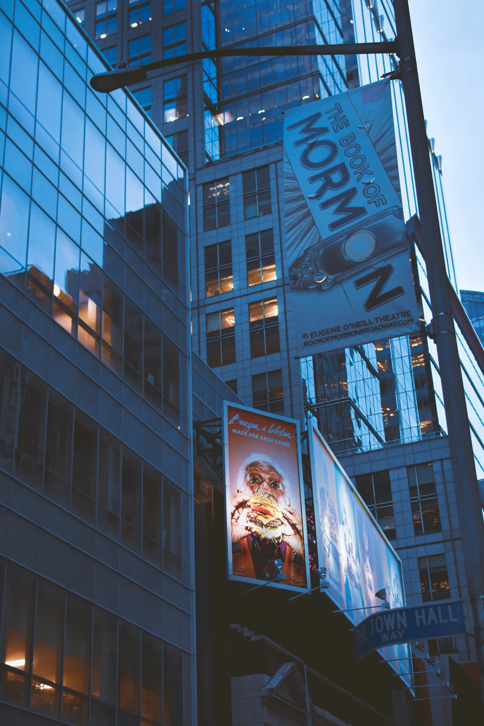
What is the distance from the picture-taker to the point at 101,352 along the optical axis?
90.2 feet

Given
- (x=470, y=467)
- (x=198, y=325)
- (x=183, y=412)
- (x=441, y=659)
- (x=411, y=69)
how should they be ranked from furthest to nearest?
1. (x=198, y=325)
2. (x=441, y=659)
3. (x=183, y=412)
4. (x=411, y=69)
5. (x=470, y=467)

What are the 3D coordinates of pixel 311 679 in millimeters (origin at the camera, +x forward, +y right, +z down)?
(40562, 3150, 14267)

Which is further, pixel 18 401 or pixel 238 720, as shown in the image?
pixel 238 720

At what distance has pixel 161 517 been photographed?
29.4 m

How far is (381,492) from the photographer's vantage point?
72.1 m

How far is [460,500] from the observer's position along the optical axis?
8977 mm

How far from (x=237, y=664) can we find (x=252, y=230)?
47.3 meters

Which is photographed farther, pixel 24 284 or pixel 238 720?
pixel 238 720

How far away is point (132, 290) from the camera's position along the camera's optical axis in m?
30.7

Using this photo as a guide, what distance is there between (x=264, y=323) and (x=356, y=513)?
25991mm

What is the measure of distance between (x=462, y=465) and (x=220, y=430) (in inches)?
1177

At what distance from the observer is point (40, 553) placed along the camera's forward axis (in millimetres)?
22172

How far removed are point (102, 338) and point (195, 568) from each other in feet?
40.4

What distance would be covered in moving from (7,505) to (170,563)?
9.31 meters

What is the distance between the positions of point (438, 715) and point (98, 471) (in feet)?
154

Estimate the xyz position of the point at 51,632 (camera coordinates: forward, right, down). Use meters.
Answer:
(21.92, -4.65, 6.58)

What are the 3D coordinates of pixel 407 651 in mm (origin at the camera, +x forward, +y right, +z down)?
(57812, 10669, 18566)

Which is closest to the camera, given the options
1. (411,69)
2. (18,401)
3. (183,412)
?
(411,69)

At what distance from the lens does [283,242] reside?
74812 mm

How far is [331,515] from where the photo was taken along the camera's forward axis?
44312 millimetres

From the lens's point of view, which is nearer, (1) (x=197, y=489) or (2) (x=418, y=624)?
(2) (x=418, y=624)

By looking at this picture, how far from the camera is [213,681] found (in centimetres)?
3556
